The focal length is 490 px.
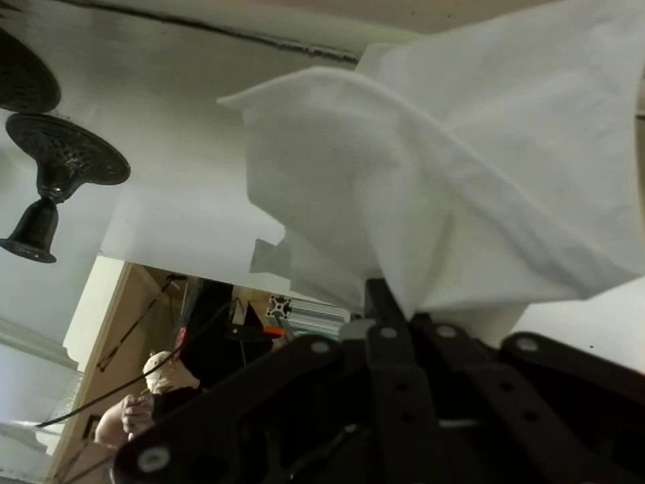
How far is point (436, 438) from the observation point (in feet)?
0.27

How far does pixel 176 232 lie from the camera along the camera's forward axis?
50.7 centimetres

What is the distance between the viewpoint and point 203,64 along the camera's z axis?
25.6cm

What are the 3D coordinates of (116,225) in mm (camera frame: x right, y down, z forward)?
(-221, -18, 521)

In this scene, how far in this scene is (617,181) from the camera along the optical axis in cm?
13.9

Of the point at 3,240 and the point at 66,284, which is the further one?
the point at 66,284

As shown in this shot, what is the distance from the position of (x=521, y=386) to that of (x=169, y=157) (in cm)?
31.7

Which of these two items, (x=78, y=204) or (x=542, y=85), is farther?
(x=78, y=204)

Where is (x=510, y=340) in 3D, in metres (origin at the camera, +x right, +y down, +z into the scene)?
(0.047, 0.025, 0.125)

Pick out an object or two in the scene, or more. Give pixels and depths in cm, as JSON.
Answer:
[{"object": "white napkin", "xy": [441, 168], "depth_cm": 14.1}]

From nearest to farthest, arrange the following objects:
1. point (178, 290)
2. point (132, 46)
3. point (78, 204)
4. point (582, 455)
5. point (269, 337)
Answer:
point (582, 455), point (132, 46), point (78, 204), point (269, 337), point (178, 290)

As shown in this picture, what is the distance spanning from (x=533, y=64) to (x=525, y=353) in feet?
0.28

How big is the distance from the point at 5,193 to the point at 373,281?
0.39 metres

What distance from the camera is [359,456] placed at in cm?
8.7

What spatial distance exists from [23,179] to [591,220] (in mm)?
452

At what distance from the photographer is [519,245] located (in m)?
0.14

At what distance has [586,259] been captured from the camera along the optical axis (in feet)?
0.45

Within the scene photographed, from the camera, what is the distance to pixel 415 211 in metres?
0.14
